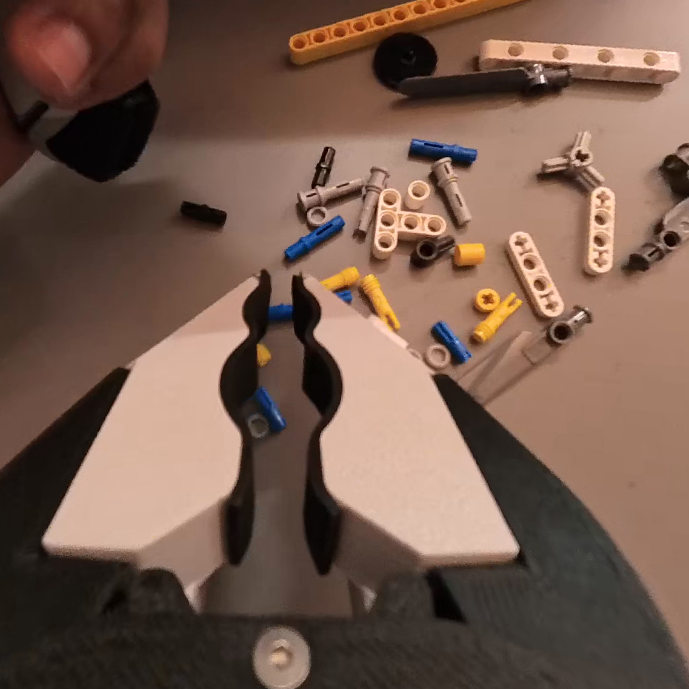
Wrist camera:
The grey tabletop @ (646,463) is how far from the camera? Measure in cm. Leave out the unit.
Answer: 17.2
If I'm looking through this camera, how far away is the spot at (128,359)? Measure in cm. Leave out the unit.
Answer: 16.1
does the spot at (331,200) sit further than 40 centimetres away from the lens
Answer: No.
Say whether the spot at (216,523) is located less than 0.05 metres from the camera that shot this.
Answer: No.
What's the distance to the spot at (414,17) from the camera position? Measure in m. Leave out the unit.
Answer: 0.184
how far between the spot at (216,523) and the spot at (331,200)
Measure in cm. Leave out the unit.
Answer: 13.5
